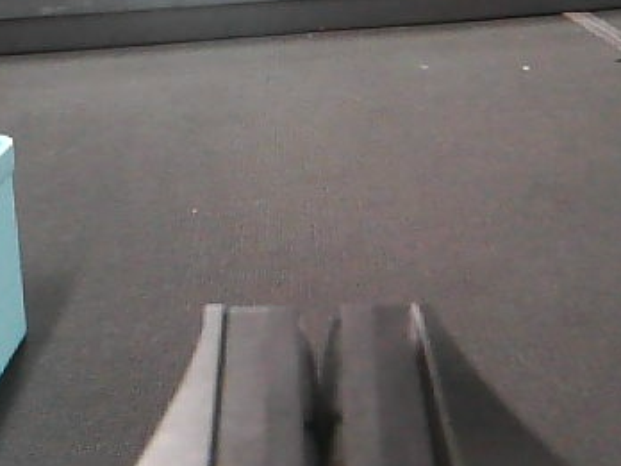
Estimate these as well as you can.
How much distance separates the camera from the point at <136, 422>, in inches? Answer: 15.1 in.
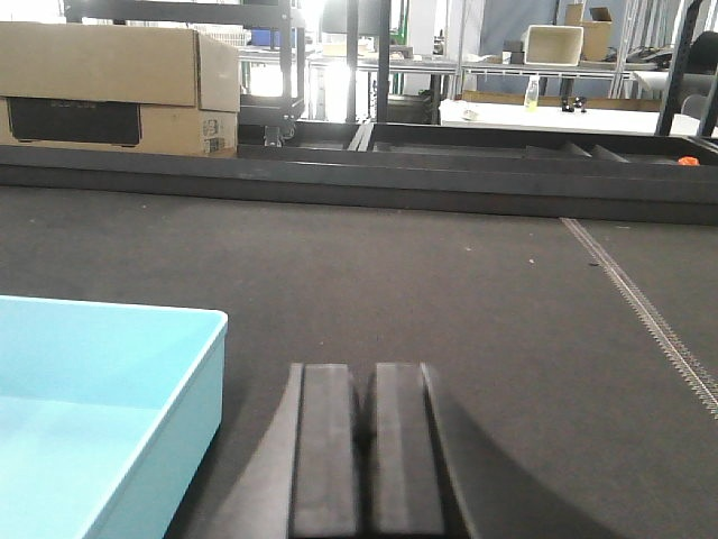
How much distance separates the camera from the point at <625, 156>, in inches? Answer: 68.2 in.
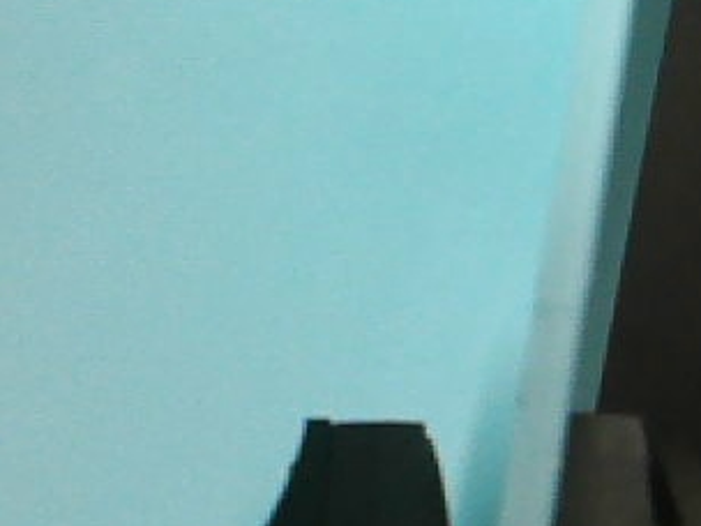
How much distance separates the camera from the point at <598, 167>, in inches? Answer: 4.4 in.
